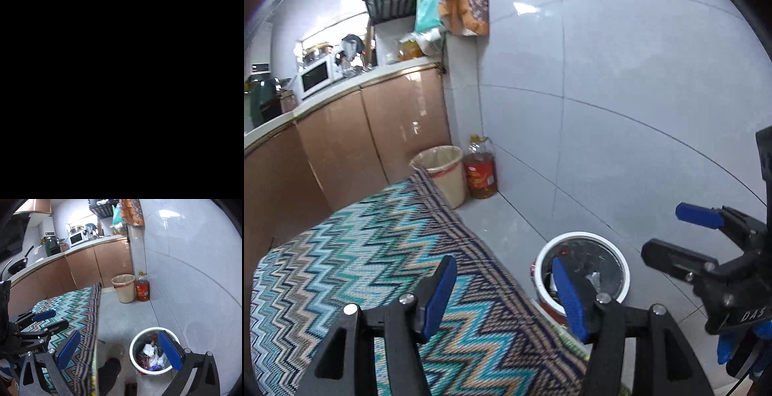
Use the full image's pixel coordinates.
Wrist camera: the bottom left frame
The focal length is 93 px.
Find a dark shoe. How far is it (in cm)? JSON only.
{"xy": [109, 365], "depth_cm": 43.5}
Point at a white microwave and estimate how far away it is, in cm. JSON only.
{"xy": [76, 239], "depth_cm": 130.0}
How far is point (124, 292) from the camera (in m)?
1.031
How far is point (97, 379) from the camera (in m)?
0.166
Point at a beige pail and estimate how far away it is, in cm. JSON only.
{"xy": [125, 290], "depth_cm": 100.0}
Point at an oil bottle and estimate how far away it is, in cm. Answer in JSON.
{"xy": [142, 288], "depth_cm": 99.7}
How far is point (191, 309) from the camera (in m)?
0.281
